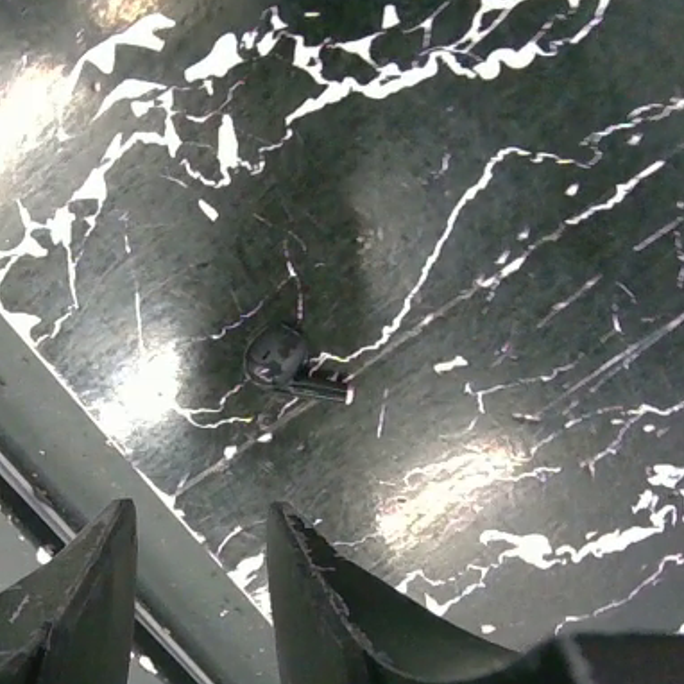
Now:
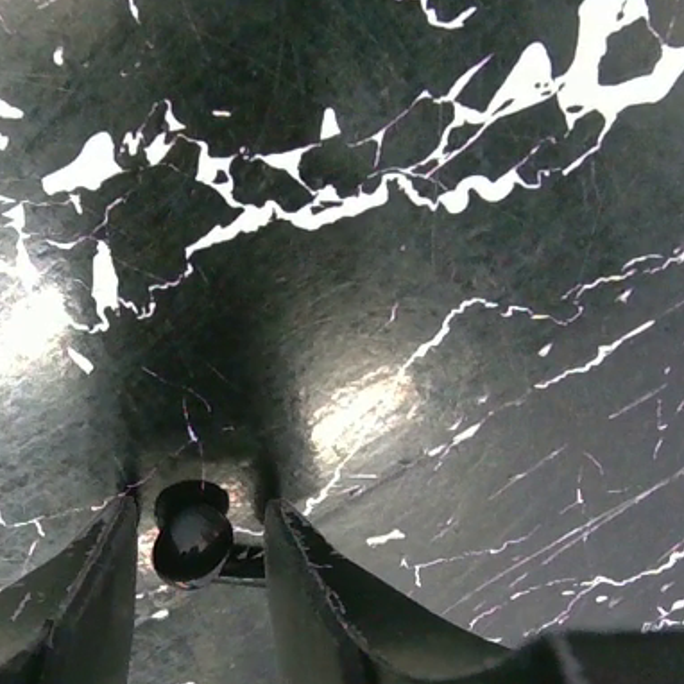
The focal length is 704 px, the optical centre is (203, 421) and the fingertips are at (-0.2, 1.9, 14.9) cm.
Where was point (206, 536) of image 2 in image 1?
[302, 360]
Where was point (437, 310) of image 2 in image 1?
[481, 159]
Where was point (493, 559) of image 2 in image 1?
[546, 386]
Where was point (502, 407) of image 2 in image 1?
[541, 241]
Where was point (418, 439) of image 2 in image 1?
[472, 272]
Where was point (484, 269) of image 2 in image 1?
[516, 123]
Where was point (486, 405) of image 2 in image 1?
[527, 240]
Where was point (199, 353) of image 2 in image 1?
[297, 201]
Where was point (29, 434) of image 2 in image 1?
[168, 272]
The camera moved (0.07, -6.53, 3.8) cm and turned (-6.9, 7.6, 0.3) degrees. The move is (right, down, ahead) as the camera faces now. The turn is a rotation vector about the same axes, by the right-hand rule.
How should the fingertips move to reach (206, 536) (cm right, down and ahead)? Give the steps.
In image 1: (302, 360)
Lens distortion: small
Corrected for the turn = (302, 360) rotated by (6.9, -7.6, -0.3) degrees = (208, 274)
Parallax in y = 274 - 536 = -262 px
Pixels from centre = 274 - 421 = -147 px
Depth = (focal length * move down - pixels from centre * move ahead) / parallax = (704 * (-6.53) - (-147) * 3.8) / (-262) = (-4597.12 - (-558.6)) / (-262) = -4038.52 / (-262) = 15.4 cm
Right of the camera = (x - centre x) * depth / focal length = (206 - 203) * 15.4 / 704 = 0.1 cm
Down from the camera = (y - centre y) * depth / focal length = (536 - 421) * 15.4 / 704 = 2.5 cm
From the fingertips = (right, down, depth) - fingertips = (0.1, 2.5, 15.4) - (-0.2, 1.9, 14.9) = (0.3, 0.6, 0.5) cm
Between the fingers? yes
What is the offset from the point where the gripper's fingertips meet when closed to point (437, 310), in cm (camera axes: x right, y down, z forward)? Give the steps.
In image 1: (481, 159)
Lens distortion: small
Corrected for the turn = (481, 159) rotated by (6.9, -7.6, -0.3) degrees = (388, 70)
Parallax in y = 70 - 310 = -240 px
Pixels from centre = 70 - 421 = -351 px
Depth = (focal length * move down - pixels from centre * move ahead) / parallax = (704 * (-6.53) - (-351) * 3.8) / (-240) = (-4597.12 - (-1333.8)) / (-240) = -3263.32 / (-240) = 13.6 cm
Right of the camera = (x - centre x) * depth / focal length = (437 - 203) * 13.6 / 704 = 4.5 cm
Down from the camera = (y - centre y) * depth / focal length = (310 - 421) * 13.6 / 704 = -2.1 cm
From the fingertips = (right, down, depth) - fingertips = (4.5, -2.1, 13.6) - (-0.2, 1.9, 14.9) = (4.7, -4.0, -1.3) cm
Between the fingers? no
